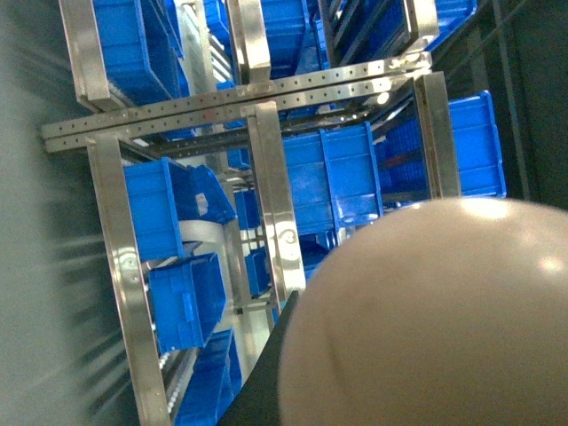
Q: Could you estimate how far the spot at pixel (184, 311) is from the camera in meters? Number only.
A: 1.372
Q: Could you estimate how far the spot at pixel (339, 316) is from the camera in meters? Number only.
A: 0.065
Q: Could you estimate how far the spot at pixel (386, 235) is from the camera in meters? Number only.
A: 0.070
Q: Could you estimate how far the spot at pixel (272, 14) is from the camera in meters? Number only.
A: 1.213
